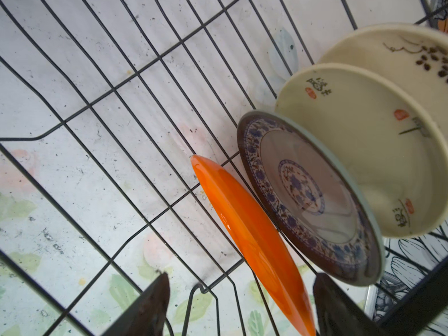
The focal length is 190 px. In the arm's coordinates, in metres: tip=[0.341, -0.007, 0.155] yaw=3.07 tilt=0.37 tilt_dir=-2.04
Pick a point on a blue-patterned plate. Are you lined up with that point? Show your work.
Blue-patterned plate: pixel (306, 195)
Spot straight below the gripper: (222, 202)
Error right in the picture ≈ 0.067 m
Error up in the picture ≈ 0.024 m
Picture right, in the arm's axes = (cos(yaw), sin(yaw)) = (cos(3.07), sin(3.07)) = (-0.997, 0.072)
Picture up, in the arm's axes = (-sin(yaw), cos(yaw)) = (-0.072, -0.997)
Move = error right × picture right + error up × picture up = 0.067 × (-0.997, 0.072) + 0.024 × (-0.072, -0.997) = (-0.069, -0.019) m
Target = tip + move = (0.341, -0.007) + (-0.069, -0.019) = (0.272, -0.026) m
Distance to move = √((-0.069)² + (-0.019)²) = 0.072 m
Lined up (within 0.02 m)? 0.072 ≥ 0.02, so no
